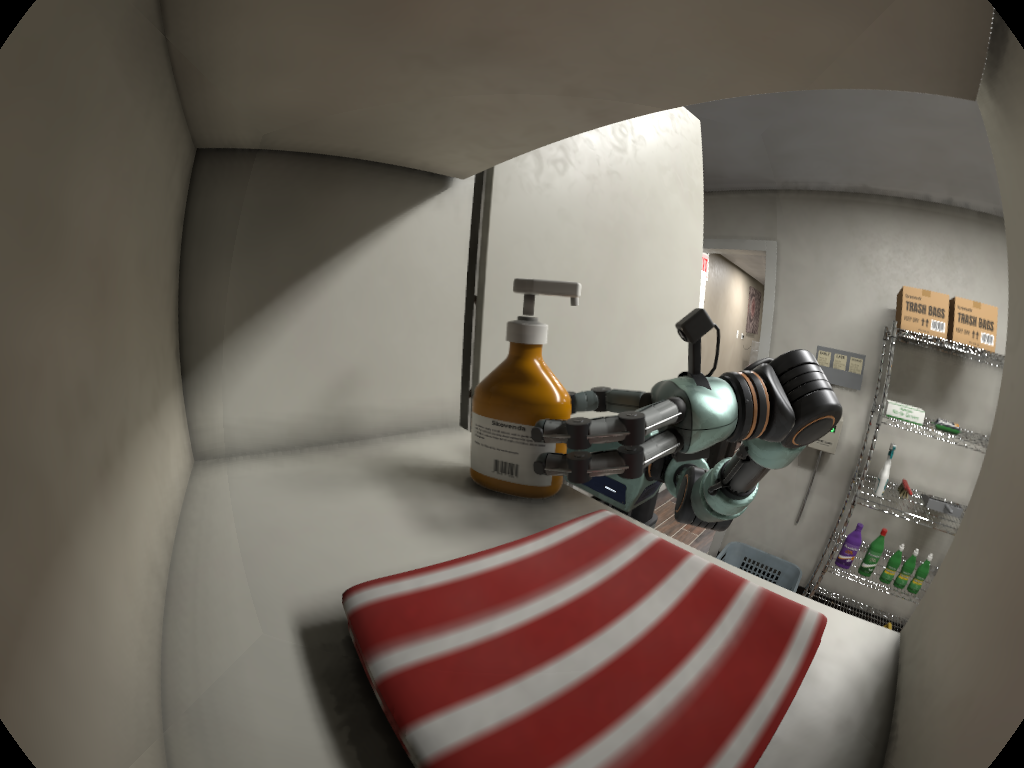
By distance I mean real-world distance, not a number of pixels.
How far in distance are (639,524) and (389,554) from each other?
172mm

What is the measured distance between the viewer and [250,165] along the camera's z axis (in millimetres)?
231

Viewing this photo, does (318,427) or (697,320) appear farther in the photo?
(318,427)

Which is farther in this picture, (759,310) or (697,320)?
(759,310)

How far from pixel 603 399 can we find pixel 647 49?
0.28 m

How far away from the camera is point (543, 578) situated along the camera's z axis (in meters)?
0.15

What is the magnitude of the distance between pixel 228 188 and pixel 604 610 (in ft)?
1.33

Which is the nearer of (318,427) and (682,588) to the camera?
(682,588)

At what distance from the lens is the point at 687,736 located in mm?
68

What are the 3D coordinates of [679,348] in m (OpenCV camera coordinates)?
(0.313, -0.066, 0.640)

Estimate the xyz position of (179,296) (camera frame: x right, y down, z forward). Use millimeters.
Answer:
(-287, -76, 221)

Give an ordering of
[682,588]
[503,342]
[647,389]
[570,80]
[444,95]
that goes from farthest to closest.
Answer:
[647,389], [503,342], [444,95], [570,80], [682,588]

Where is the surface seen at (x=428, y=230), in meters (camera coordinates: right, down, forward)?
(-0.088, -0.162, 0.361)

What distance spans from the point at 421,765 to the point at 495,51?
29.2 centimetres

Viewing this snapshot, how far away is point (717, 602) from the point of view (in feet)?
0.41

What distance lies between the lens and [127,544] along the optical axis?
86 mm

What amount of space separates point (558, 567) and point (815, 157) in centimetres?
212.9

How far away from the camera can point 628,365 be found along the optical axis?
566 mm

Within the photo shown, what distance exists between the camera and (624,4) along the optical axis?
0.298ft

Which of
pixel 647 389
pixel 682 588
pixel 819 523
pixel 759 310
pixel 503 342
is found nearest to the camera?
pixel 682 588

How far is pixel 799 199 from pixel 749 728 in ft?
8.37

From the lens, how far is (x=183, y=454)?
21.6cm

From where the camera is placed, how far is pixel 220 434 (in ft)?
0.87
